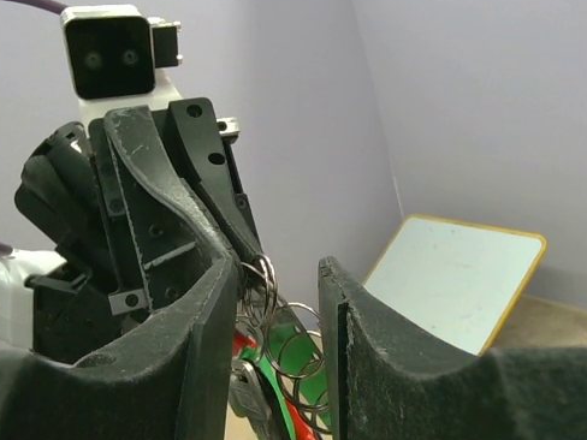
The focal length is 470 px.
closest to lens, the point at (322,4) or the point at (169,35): the point at (169,35)
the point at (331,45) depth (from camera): 886 millimeters
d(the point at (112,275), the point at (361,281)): 704 millimeters
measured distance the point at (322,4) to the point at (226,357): 874 millimeters
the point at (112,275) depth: 310 millimeters
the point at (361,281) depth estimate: 960 millimeters
